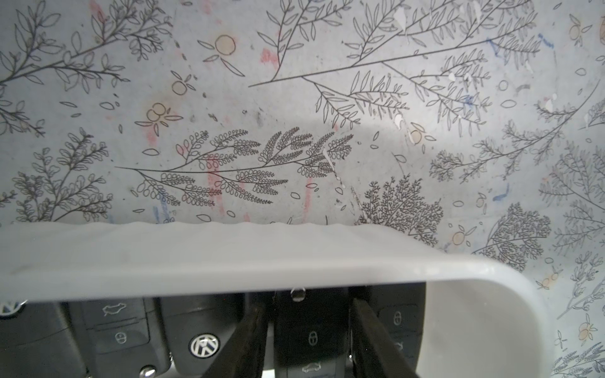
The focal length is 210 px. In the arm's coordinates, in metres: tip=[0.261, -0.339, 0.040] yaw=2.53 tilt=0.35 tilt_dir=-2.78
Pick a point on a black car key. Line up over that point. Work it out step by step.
Black car key: at (311, 337)
Where the gripper would land: (306, 310)
Offset right in the picture ≈ 0.000 m
Offset up in the picture ≈ -0.006 m
Picture right, in the arm's axes = (cos(yaw), sin(yaw)) = (cos(2.53), sin(2.53)) = (-0.819, 0.574)
Picture up, in the arm's axes = (-sin(yaw), cos(yaw)) = (-0.574, -0.819)
Move = offset right * picture right + offset up * picture up = 0.000 * (-0.819, 0.574) + (-0.006) * (-0.574, -0.819) = (0.003, 0.005) m
New position = tip + move = (0.261, -0.339) + (0.003, 0.005) = (0.264, -0.334) m
Length of the move = sqrt(0.003^2 + 0.005^2) = 0.006 m
Lined up to begin with (within 0.02 m)? 0.006 < 0.02, so yes
